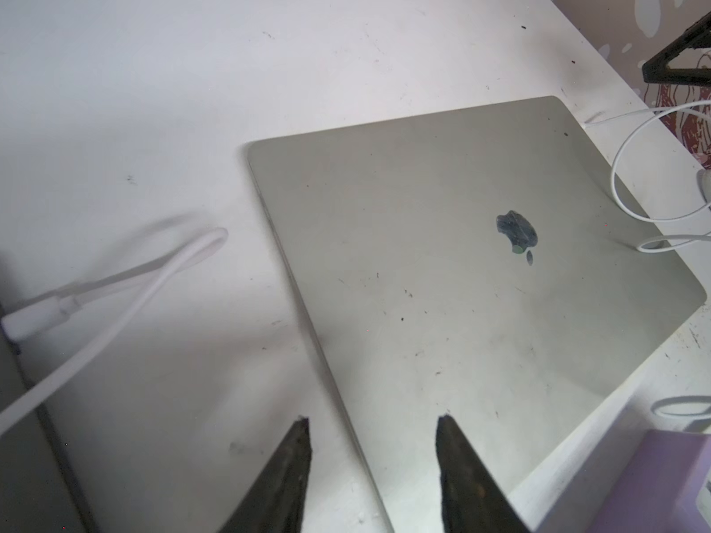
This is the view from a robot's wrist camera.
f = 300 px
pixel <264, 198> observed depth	6.5 in
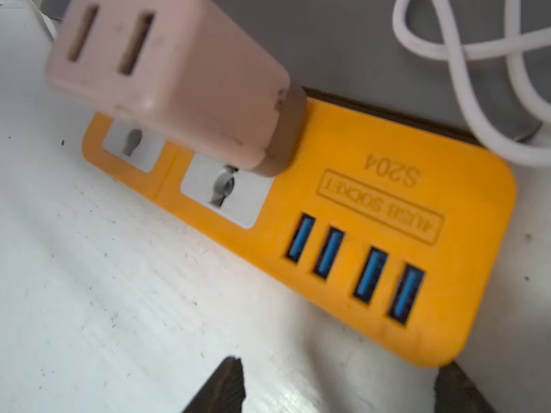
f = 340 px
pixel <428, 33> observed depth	4.1 in
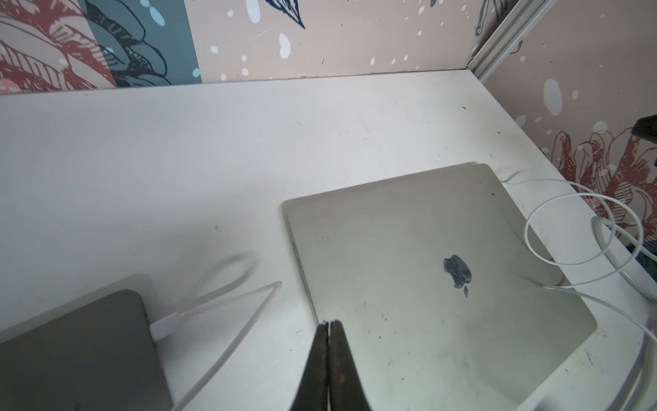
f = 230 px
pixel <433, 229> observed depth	9.8 in
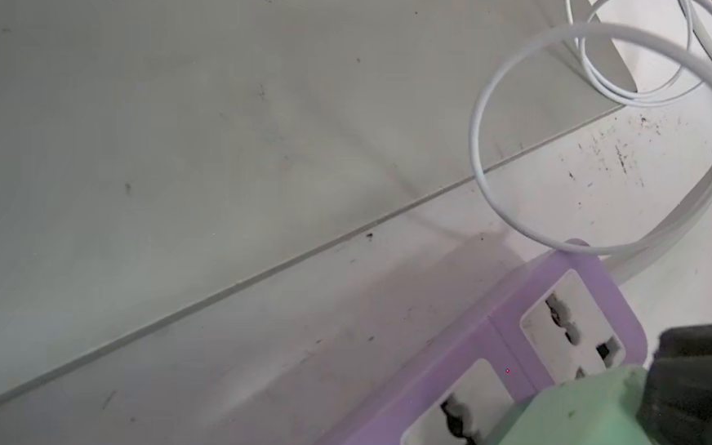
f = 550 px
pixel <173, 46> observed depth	6.6 in
